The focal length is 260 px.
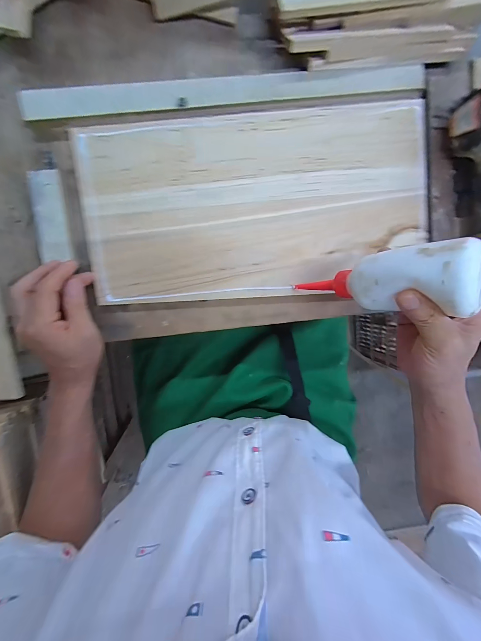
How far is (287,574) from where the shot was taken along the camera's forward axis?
0.155m

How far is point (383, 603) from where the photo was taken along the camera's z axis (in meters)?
0.145

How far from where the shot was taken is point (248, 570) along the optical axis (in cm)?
16.3

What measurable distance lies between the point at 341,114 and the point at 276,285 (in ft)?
0.729

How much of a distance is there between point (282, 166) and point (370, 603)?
0.393m

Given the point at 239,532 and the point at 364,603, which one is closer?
the point at 364,603

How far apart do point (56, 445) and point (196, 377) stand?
7.54 inches

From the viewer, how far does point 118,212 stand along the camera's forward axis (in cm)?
30.4

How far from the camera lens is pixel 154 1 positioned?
28.7cm

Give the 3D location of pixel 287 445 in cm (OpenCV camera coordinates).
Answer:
(4.4, 11.7, 24.8)

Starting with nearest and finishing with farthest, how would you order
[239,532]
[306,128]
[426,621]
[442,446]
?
[426,621] < [239,532] < [442,446] < [306,128]

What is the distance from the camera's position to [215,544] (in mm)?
178

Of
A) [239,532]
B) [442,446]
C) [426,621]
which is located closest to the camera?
[426,621]

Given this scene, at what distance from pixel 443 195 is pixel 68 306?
472mm

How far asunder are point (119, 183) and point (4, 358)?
0.247m

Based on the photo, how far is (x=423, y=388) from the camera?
26.7 centimetres

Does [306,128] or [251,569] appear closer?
[251,569]

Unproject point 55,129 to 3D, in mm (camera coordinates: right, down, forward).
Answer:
(-203, -210, 290)

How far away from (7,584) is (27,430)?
180 mm

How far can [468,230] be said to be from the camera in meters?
0.343

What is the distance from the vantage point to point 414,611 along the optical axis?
14.2 centimetres

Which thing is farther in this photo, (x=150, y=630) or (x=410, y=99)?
(x=410, y=99)

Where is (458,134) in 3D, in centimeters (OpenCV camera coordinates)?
(26.1, -22.3, 31.5)
